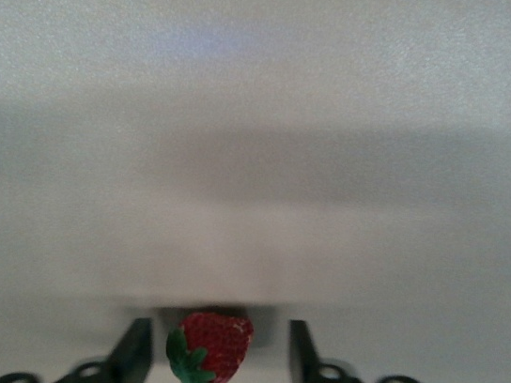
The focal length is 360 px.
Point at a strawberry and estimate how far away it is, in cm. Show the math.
Location: (208, 346)
Endpoints: (167, 346), (241, 360)
Span in pixels = sqrt((241 - 167)**2 + (360 - 346)**2) = 75 px
Physical span ~ 3.1 cm
Distance from the camera = focal length * physical span / span in pixels = 360 * 3.1 / 75 = 14.9 cm
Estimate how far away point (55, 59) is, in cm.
12.8
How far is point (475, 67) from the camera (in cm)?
13.4
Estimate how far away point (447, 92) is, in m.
0.136
